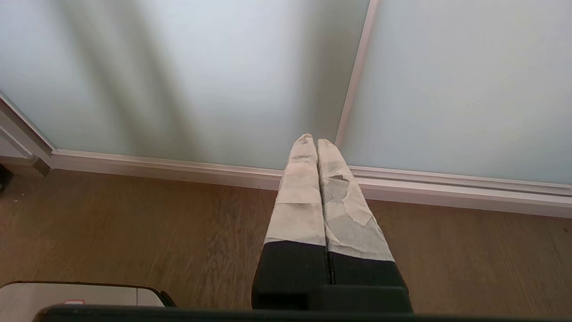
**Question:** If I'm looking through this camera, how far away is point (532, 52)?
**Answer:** 0.481 m.

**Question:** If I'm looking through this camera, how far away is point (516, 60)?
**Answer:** 0.496 m.

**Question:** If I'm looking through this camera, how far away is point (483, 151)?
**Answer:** 0.693 m.

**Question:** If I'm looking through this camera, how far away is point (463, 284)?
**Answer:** 0.734 m.

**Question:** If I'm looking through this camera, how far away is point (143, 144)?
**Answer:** 0.774 m.

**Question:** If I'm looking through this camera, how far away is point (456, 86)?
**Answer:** 0.547 m.

